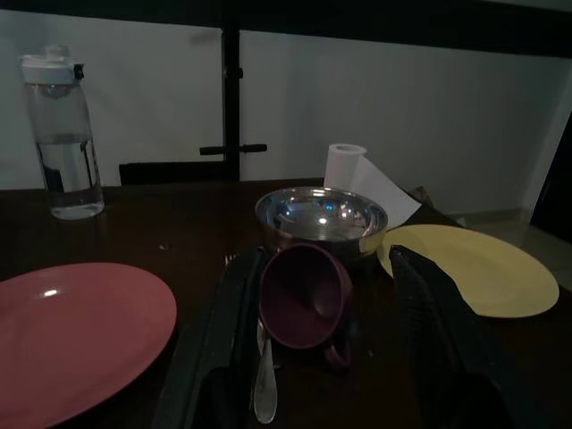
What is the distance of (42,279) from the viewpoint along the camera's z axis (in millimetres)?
392

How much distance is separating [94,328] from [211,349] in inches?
13.28

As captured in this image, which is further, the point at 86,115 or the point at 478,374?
the point at 86,115

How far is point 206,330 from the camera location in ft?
0.24

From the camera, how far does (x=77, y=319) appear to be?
35.5cm

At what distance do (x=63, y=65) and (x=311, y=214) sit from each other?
38.6 cm

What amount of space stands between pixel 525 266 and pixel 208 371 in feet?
1.73

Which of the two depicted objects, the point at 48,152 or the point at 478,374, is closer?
the point at 478,374

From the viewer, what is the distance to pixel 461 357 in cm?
6.7

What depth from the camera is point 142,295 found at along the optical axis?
0.38m

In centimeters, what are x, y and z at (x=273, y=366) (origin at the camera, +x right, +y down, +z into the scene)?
(-1.1, 13.6, 31.6)

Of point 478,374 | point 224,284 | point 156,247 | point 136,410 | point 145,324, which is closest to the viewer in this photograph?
point 478,374

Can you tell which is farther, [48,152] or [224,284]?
[48,152]

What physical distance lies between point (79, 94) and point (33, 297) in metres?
0.30

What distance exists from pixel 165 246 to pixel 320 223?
0.710 ft

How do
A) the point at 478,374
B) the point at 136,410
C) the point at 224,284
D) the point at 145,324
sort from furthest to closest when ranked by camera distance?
the point at 145,324 → the point at 136,410 → the point at 224,284 → the point at 478,374

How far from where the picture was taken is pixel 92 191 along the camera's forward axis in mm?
562

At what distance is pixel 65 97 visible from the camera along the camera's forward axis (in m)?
0.49

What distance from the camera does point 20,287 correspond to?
0.38 m

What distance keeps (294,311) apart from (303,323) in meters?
0.02

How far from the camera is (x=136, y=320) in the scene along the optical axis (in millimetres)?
355

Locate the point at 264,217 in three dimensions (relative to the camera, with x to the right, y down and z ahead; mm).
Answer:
(-27, 9, 472)

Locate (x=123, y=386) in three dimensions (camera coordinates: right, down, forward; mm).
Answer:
(-121, 131, 270)
